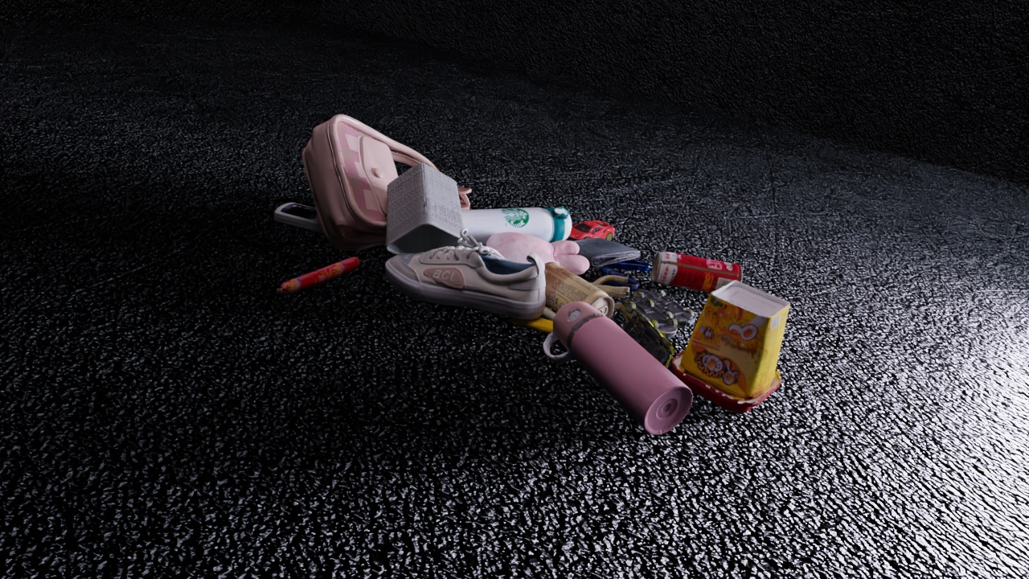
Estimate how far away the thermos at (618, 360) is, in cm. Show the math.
Edges: (554, 316), (686, 415)
True size across the line of sight ≈ 19.1 cm
Apparent size = √((686 - 554)² + (415 - 316)²) = 165 px
Focal length ≈ 740 px
Depth = focal length × true size / apparent size = 740 × 19.1 / 165 = 85.7 cm
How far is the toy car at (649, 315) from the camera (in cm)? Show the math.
Edges: (622, 305), (678, 328)
True size across the line of sight ≈ 8.2 cm
Apparent size = √((678 - 622)² + (328 - 305)²) = 61 px
Depth = focal length × true size / apparent size = 740 × 8.2 / 61 = 99.5 cm
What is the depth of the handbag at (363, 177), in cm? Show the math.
Edges: (397, 141), (332, 244)
True size across the line of sight ≈ 19.1 cm
Apparent size = √((397 - 332)² + (244 - 141)²) = 122 px
Depth = focal length × true size / apparent size = 740 × 19.1 / 122 = 115.9 cm
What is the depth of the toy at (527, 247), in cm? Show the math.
Edges: (487, 240), (589, 261)
True size across the line of sight ≈ 15.9 cm
Apparent size = √((589 - 487)² + (261 - 240)²) = 104 px
Depth = focal length × true size / apparent size = 740 × 15.9 / 104 = 113.1 cm
